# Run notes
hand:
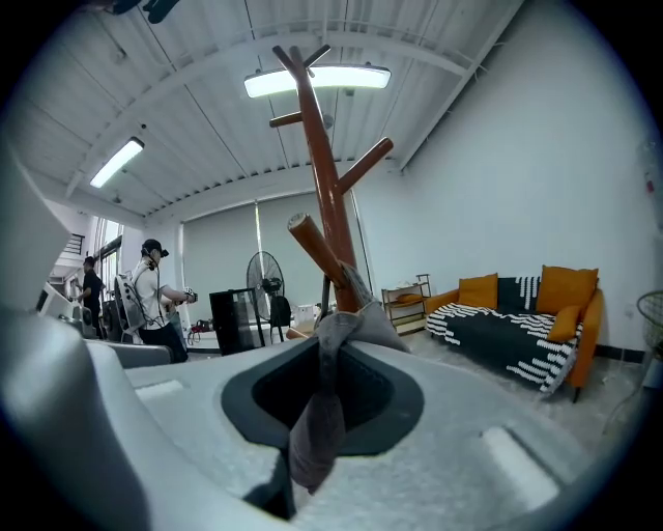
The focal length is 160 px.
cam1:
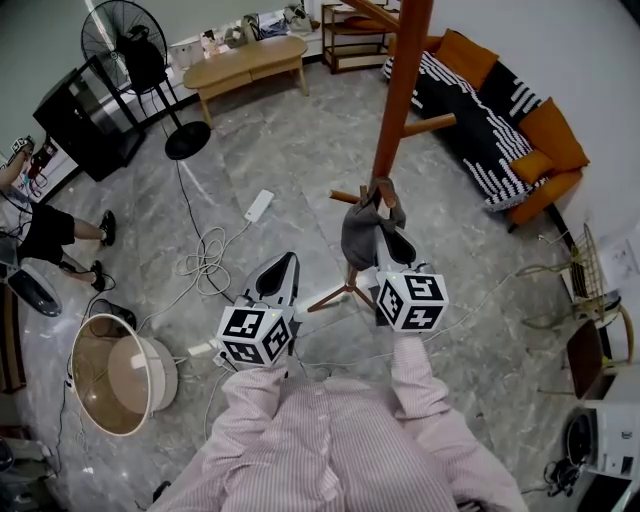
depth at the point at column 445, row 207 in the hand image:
1.81 m
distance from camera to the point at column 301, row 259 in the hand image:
2.51 m
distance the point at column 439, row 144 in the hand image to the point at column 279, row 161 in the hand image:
2.35 m
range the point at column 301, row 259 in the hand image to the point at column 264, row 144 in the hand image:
1.78 m
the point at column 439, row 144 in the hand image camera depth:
1.57 m
